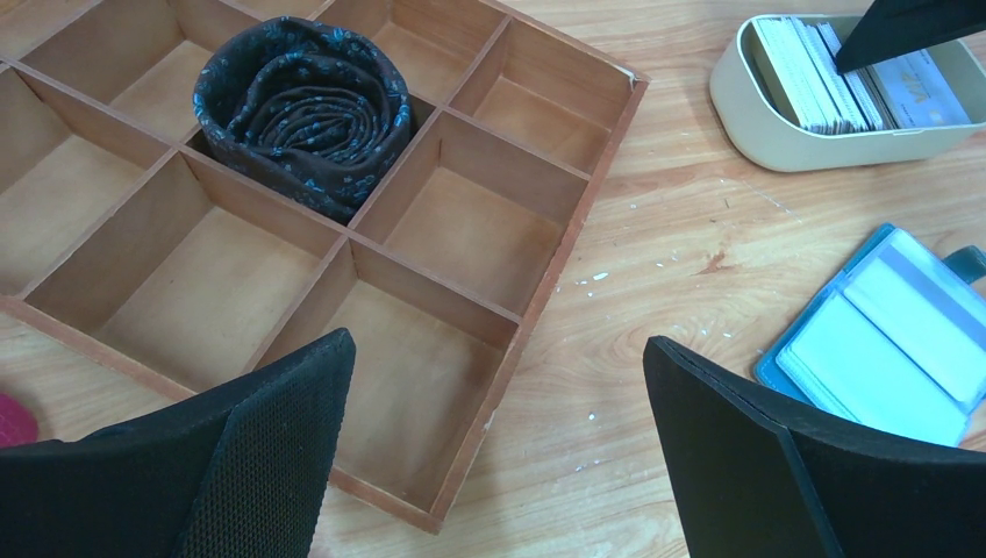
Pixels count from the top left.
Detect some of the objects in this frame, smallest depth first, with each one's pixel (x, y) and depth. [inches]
wooden compartment tray: [173, 271]; 9.4 in
rolled dark blue fabric: [314, 113]; 9.7 in
beige plastic container: [758, 130]; 12.2 in

